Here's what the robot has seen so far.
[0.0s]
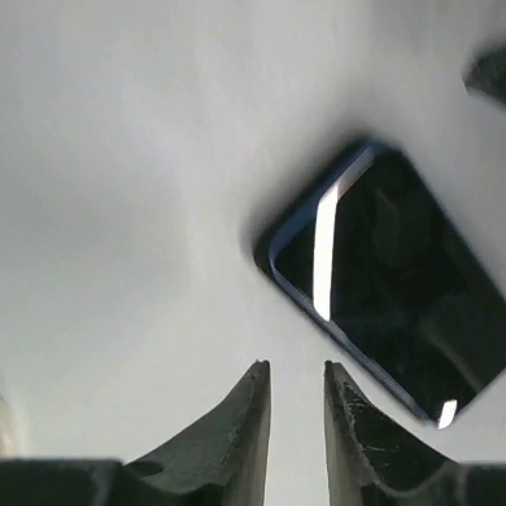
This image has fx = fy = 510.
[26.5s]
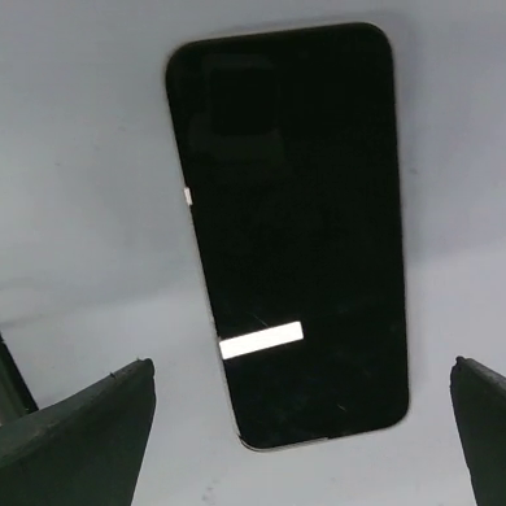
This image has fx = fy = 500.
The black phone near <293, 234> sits 6.8 inches from the camera.
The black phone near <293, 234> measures 2.8 inches across.
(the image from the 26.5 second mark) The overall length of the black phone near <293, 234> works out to 5.7 inches.
